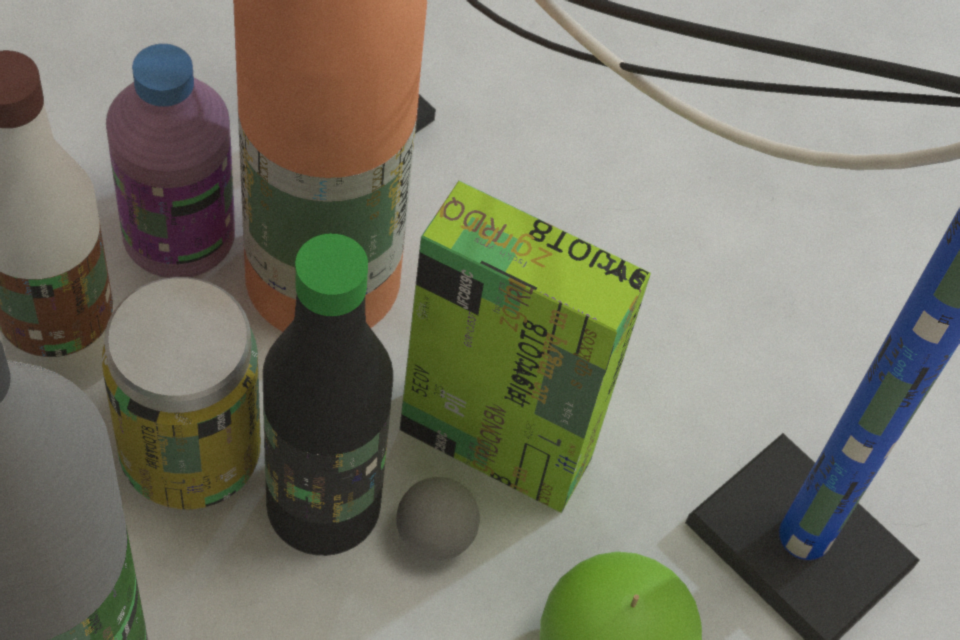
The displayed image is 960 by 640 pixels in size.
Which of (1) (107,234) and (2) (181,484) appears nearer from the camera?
(2) (181,484)

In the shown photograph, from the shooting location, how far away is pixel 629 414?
0.970 metres

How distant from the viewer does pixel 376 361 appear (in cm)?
78.8

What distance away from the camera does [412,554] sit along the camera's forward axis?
91.5 centimetres

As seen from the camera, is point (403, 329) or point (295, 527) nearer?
point (295, 527)

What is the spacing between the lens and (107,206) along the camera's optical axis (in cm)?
100.9

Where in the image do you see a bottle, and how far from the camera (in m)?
(326, 406), 0.783 m

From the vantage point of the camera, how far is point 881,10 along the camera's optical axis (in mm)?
1142

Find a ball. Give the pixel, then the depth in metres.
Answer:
(438, 518), 0.882 metres

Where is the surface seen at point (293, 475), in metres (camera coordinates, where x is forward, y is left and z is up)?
(0.838, 0.089, -0.074)

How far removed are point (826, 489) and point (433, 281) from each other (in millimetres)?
218

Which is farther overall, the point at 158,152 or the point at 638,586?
the point at 158,152

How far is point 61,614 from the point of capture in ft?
2.297

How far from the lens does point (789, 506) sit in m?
0.932

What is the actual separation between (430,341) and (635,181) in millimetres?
244

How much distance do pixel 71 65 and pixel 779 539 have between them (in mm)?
502

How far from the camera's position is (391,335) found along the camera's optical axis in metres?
0.982

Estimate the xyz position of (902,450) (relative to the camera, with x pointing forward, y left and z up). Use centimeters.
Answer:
(97.4, -23.3, -7.2)

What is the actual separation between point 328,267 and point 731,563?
312mm
